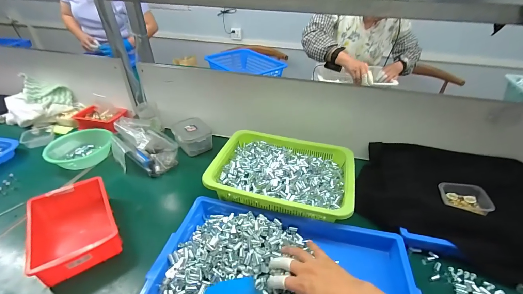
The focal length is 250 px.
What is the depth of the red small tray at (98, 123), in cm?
83.7
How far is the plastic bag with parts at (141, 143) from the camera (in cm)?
69.9
